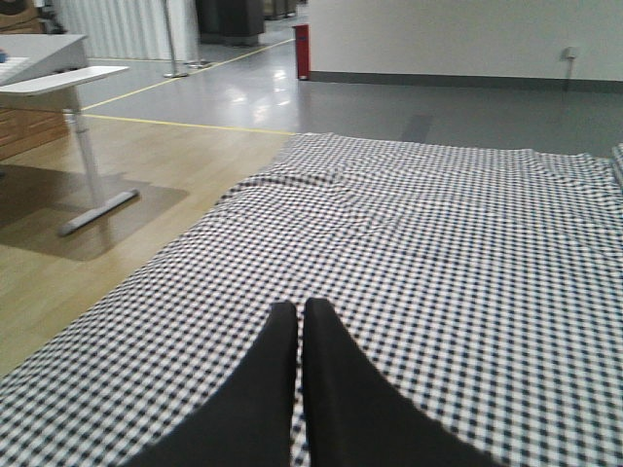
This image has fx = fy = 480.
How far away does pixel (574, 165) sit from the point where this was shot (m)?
1.43
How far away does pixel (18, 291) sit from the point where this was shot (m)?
1.64
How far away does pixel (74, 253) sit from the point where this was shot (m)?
2.10
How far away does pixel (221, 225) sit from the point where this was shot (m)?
1.19
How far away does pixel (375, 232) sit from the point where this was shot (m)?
1.10
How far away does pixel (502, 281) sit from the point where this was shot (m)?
0.91
